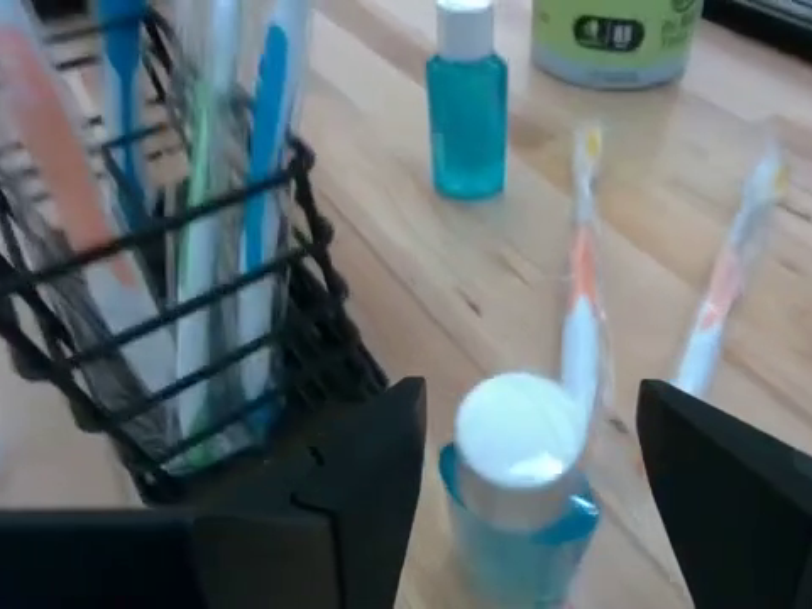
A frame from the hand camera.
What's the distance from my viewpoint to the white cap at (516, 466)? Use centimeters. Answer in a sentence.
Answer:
The range from the camera to the white cap at (516, 466) is 9.8 cm.
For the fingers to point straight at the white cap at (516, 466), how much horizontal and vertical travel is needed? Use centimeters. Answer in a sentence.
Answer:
To aim the arm at the white cap at (516, 466), jog it 0.4 cm left and 0.5 cm down.
